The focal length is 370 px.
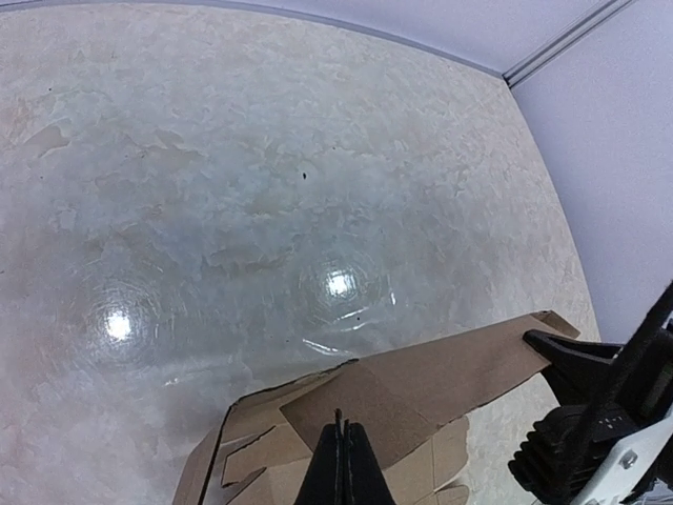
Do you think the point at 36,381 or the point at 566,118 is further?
the point at 566,118

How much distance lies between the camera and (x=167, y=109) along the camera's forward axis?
301 mm

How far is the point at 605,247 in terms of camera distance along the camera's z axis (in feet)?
2.000

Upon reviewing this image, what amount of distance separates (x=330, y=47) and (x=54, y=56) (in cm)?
33.4

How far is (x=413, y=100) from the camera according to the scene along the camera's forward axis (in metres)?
0.481

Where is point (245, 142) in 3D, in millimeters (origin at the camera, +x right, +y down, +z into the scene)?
(-86, -104, 331)

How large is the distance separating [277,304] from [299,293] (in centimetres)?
2.3

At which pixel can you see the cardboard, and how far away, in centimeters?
[421,395], 13.9 centimeters

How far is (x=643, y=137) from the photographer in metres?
0.510

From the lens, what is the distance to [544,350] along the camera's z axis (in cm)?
18.8

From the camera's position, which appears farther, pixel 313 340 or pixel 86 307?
pixel 313 340

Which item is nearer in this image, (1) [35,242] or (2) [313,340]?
(1) [35,242]

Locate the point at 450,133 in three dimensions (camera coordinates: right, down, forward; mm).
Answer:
(163, -173, 499)

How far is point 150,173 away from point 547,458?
32.0 cm

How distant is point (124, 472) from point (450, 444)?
0.302m

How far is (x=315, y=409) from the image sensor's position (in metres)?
0.129

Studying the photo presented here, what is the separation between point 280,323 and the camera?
29.6cm

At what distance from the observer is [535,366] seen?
0.576 feet
